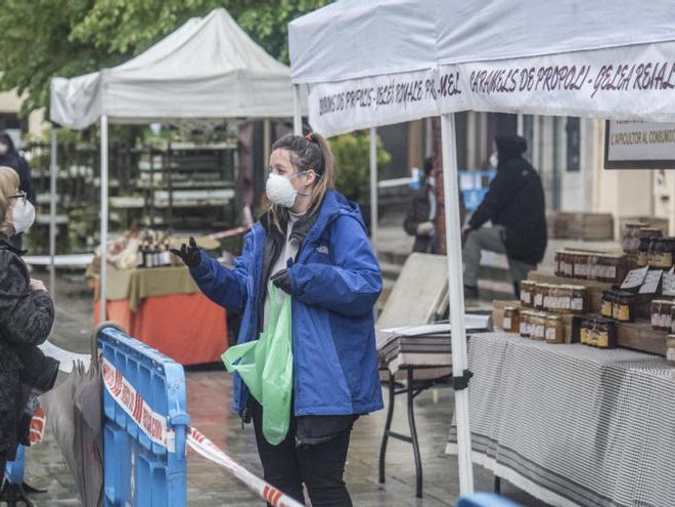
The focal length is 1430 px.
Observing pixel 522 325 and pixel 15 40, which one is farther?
pixel 15 40

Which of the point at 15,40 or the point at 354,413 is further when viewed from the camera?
the point at 15,40

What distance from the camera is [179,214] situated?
18529 mm

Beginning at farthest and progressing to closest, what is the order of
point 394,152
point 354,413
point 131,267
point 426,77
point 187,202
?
point 394,152 > point 187,202 > point 131,267 > point 426,77 > point 354,413

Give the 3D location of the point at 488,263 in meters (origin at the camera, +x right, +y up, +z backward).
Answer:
(2.10, -0.14, -19.88)

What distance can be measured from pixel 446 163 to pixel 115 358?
172 centimetres

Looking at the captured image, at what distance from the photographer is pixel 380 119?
6954 mm

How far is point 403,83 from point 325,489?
7.34ft

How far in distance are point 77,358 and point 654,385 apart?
2368 mm

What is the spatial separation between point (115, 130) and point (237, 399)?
15959 mm

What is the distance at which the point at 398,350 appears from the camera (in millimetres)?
7503

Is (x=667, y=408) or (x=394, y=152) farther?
(x=394, y=152)

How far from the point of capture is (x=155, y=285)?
12154mm

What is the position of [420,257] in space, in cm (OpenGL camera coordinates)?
(61, -3, -1038)

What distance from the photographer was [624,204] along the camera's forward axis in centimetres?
2274

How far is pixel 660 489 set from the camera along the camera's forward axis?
575 cm

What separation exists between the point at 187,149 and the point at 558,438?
39.9 feet

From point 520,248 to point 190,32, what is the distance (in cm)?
364

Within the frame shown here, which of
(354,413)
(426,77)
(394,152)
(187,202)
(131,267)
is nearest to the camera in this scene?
(354,413)

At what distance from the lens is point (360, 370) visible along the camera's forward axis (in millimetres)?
5170

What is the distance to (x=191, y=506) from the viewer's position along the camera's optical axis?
24.4ft

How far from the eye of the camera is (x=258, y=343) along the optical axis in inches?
205

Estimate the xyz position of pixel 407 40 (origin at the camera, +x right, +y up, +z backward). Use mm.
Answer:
(321, 975, -6538)
